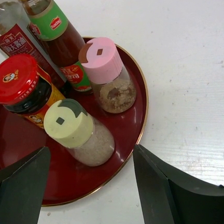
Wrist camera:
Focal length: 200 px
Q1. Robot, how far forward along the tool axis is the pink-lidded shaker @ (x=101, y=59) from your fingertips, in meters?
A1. 0.124 meters

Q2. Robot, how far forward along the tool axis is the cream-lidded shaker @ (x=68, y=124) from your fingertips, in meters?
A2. 0.055 meters

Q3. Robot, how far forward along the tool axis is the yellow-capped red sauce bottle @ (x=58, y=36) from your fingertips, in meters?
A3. 0.155 meters

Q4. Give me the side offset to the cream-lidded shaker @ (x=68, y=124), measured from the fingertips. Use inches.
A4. left 1.0 inches

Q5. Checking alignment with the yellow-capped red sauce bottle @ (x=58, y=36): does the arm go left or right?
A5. left

